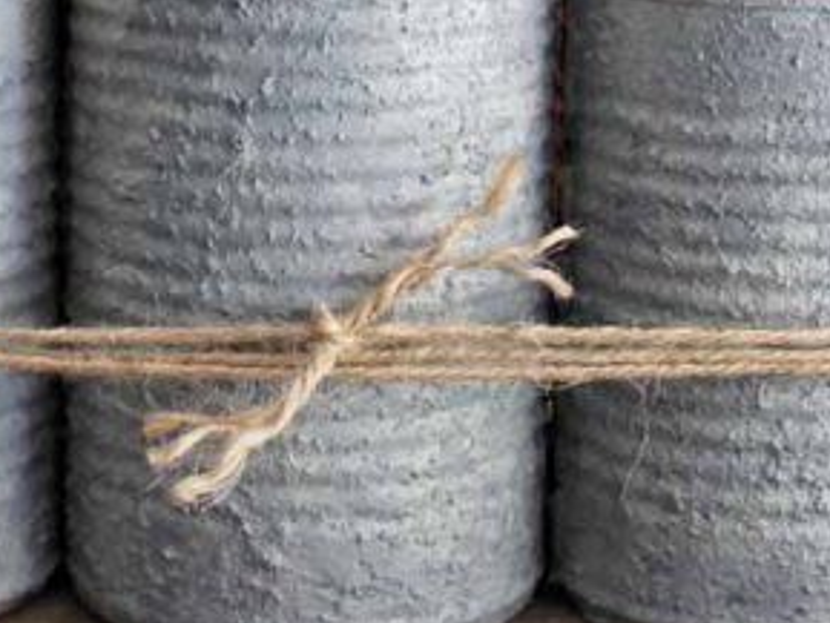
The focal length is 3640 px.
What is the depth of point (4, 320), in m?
0.56
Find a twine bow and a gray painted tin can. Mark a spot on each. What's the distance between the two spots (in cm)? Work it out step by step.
Twine bow: at (340, 343), depth ~ 54.0 cm
Gray painted tin can: at (291, 202), depth ~ 54.5 cm
Gap across the image ~ 2.2 cm
Depth gap = 54.5 - 54.0 = 0.5 cm
Straight-line distance = sqrt(gap across the image**2 + depth gap**2) = sqrt(2.2**2 + 0.5**2) = 2.3 cm
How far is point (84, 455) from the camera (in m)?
0.57
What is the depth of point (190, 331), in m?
0.55
